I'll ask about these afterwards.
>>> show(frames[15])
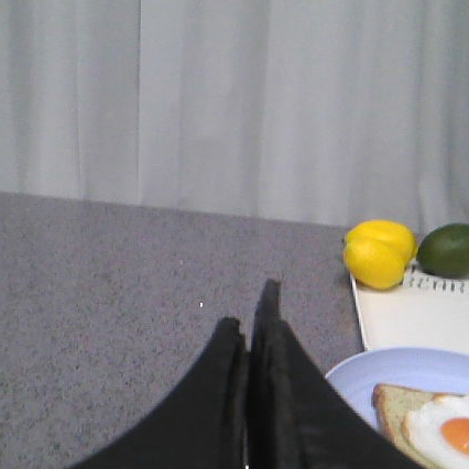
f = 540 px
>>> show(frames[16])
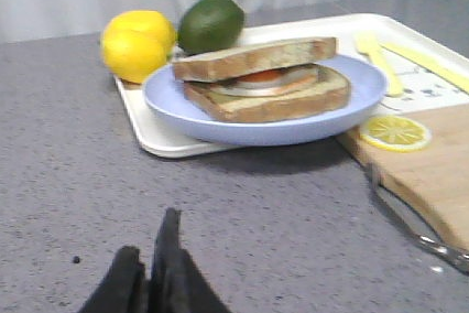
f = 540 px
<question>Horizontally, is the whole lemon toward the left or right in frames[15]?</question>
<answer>right</answer>
